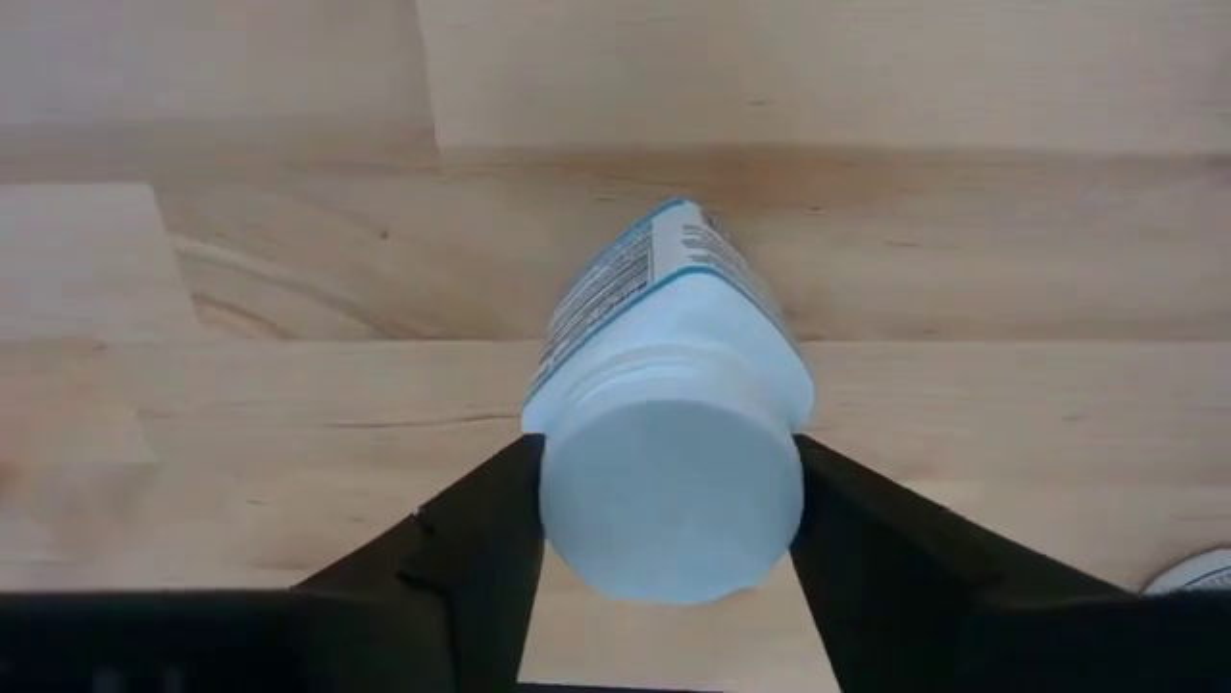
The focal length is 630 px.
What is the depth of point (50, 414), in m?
0.203
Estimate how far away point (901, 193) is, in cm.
14.7
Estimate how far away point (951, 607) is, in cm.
6.3
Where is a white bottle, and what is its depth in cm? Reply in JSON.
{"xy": [668, 405], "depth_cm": 8.8}
